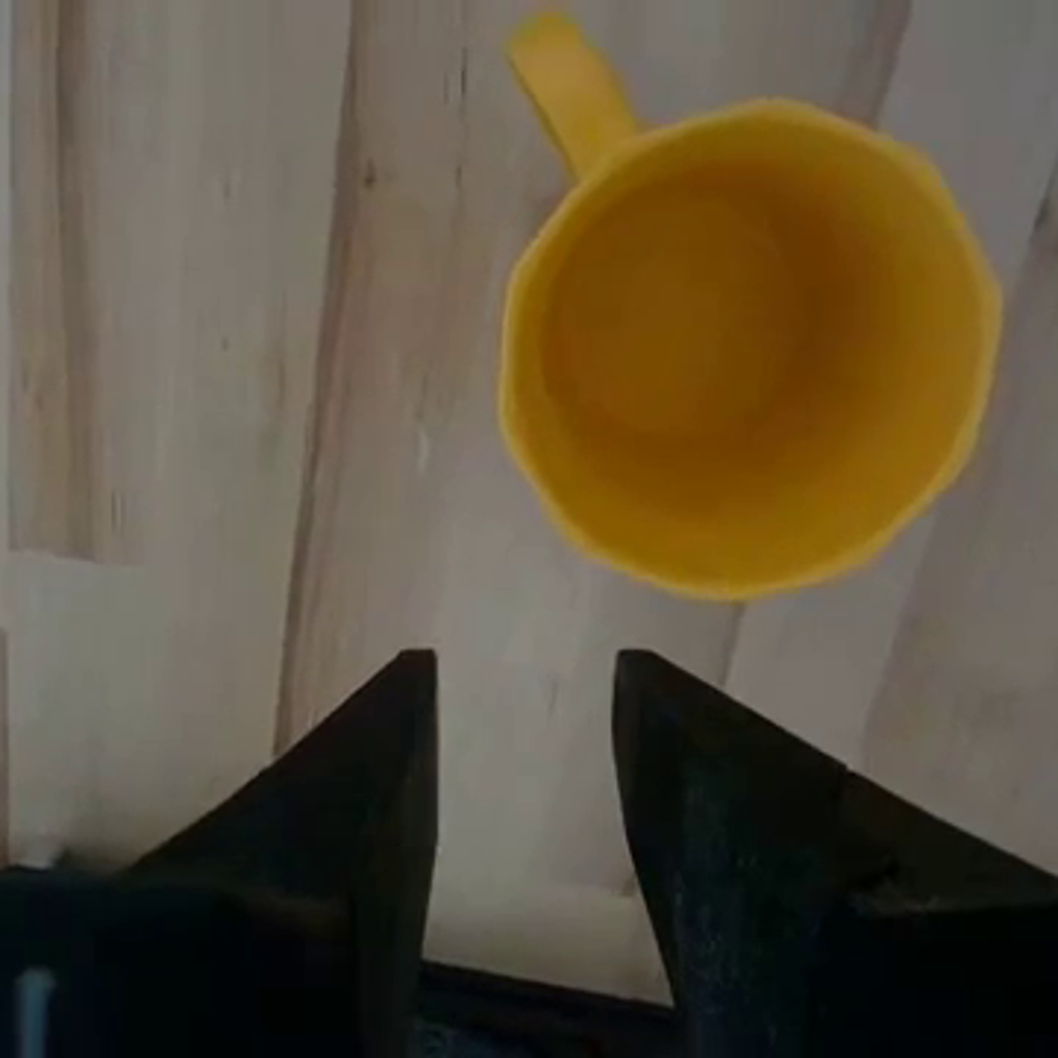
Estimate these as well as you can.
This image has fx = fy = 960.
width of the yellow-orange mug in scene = 0.089m
